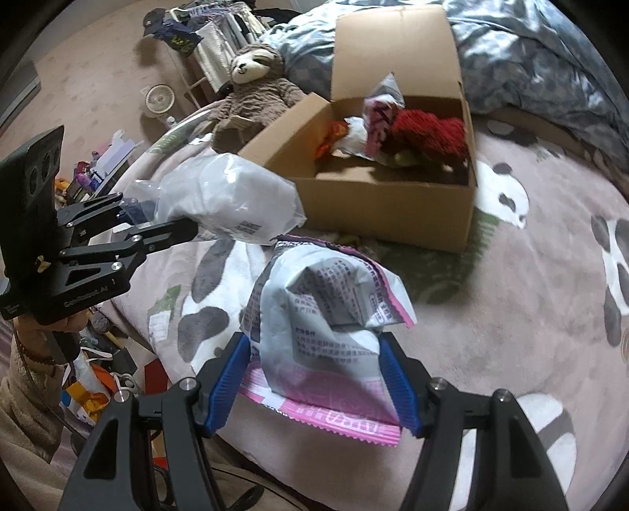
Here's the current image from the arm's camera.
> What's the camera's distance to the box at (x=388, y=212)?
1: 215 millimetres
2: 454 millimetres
1
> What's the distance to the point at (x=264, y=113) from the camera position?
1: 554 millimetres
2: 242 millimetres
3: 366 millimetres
3
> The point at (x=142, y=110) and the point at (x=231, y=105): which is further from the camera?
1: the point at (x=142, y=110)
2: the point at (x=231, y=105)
1
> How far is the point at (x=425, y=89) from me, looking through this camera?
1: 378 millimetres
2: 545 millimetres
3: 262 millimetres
3
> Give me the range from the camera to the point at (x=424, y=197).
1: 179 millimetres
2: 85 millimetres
1
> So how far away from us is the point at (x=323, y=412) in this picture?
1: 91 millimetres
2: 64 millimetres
1
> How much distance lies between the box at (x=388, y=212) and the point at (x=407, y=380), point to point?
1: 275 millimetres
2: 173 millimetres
2
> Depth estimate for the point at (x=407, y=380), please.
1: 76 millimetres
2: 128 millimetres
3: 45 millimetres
1
